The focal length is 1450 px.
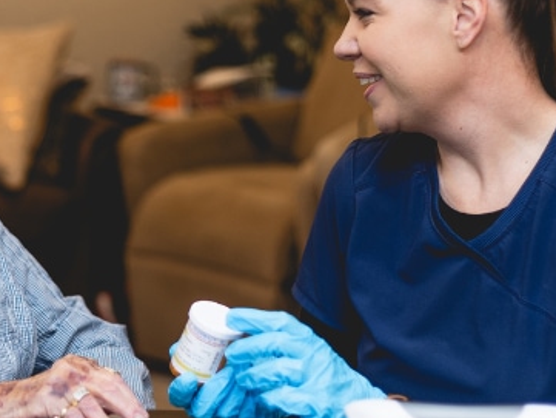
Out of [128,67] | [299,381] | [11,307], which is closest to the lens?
[299,381]

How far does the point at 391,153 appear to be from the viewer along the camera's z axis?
1.62m

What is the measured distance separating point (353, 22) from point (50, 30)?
2.56 m

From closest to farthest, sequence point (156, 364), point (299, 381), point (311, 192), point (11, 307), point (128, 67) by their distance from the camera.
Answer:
1. point (299, 381)
2. point (11, 307)
3. point (311, 192)
4. point (156, 364)
5. point (128, 67)

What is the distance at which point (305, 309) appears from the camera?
1.66 metres

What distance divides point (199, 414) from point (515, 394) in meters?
0.33

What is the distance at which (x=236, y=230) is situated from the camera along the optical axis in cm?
365

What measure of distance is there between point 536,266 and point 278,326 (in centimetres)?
29

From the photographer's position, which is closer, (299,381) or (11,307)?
(299,381)

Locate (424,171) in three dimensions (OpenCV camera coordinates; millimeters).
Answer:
(157, -40, 1584)

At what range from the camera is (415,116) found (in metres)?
1.52

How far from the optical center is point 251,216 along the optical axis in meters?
3.64

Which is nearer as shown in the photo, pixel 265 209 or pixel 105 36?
pixel 265 209

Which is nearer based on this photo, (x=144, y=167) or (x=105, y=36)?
(x=144, y=167)

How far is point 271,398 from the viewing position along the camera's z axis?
1332mm

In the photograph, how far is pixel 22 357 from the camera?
163 cm

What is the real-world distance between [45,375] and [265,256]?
2202 millimetres

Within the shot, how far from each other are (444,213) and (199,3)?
3962mm

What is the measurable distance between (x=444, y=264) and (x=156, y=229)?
237 cm

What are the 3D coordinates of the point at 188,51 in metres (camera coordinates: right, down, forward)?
(-0.33, -0.59, 5.41)

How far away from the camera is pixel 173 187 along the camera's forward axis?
3862 mm

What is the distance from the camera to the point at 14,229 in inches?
146

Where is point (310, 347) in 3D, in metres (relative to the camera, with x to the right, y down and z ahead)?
(0.03, 0.13, 1.36)
